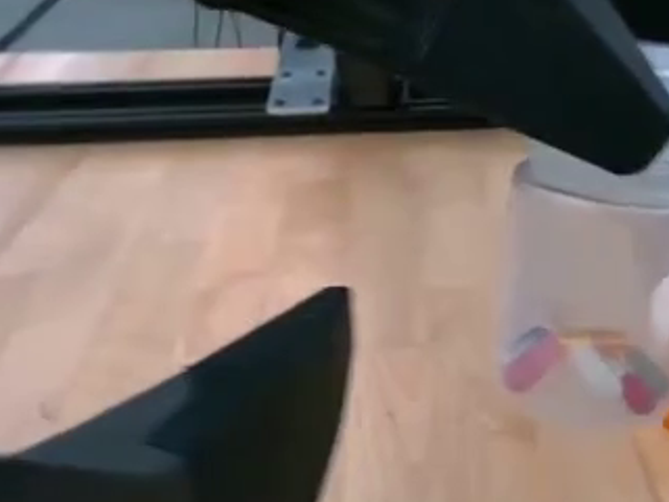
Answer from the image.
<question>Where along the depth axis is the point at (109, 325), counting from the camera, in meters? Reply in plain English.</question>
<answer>Around 0.418 m.</answer>
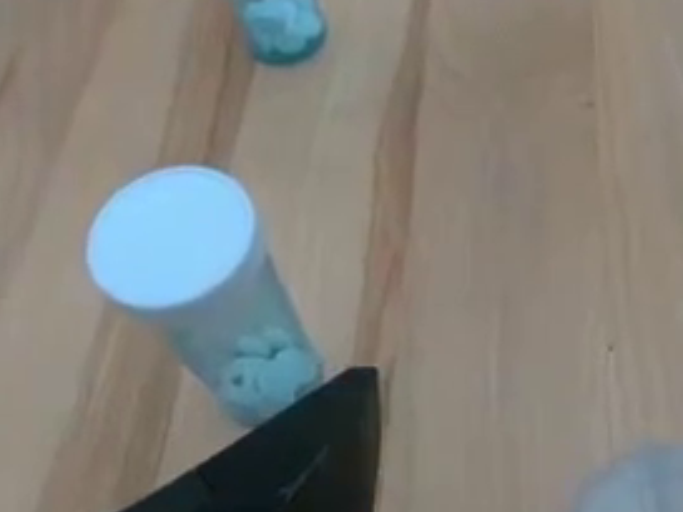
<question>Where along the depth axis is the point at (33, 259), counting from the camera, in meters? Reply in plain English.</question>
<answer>Around 0.212 m.</answer>
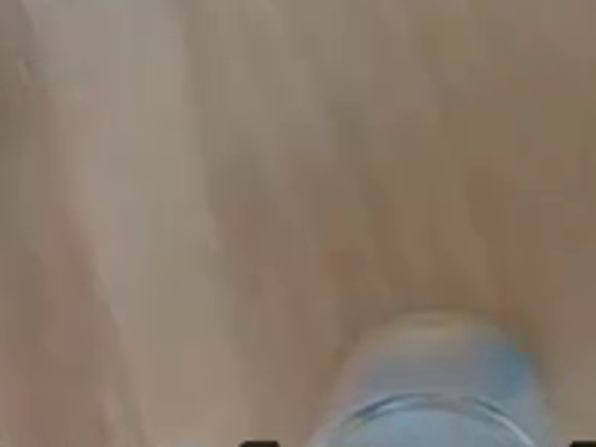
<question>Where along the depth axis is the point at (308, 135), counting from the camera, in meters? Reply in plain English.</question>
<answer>Around 0.148 m.</answer>
